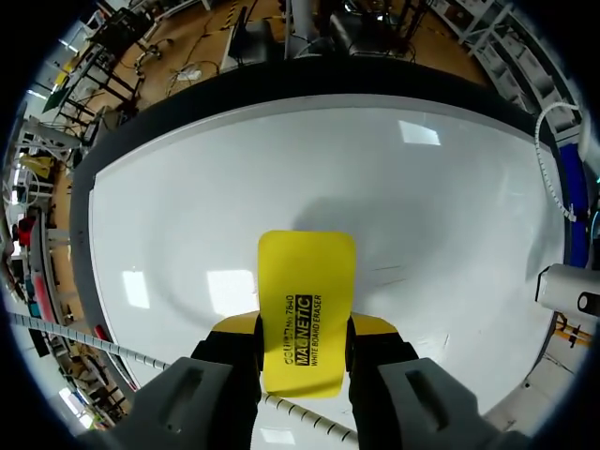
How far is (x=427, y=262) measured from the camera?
14.1 centimetres

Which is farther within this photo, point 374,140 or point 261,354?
point 374,140

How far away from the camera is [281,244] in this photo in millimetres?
93

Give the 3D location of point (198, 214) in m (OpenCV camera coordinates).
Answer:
(-0.090, -0.013, 0.150)

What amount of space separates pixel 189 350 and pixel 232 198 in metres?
0.16

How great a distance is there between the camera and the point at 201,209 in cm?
15.0

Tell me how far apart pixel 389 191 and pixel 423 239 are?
49mm

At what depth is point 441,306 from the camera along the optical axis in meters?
0.14

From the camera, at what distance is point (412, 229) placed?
5.59 inches

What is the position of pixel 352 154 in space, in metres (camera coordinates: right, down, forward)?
(0.037, -0.059, 0.144)

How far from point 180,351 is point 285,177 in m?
0.21

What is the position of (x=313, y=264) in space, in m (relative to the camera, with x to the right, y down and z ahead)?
(0.004, 0.017, 0.092)

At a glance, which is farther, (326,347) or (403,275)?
(403,275)

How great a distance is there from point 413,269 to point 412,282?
11mm

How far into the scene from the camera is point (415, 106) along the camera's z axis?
0.460 feet

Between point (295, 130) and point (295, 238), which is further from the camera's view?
point (295, 130)

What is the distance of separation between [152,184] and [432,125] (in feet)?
0.92

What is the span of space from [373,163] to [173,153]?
0.18 metres

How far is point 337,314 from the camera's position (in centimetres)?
9.0

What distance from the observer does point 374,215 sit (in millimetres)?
143

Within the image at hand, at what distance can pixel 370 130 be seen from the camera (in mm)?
143
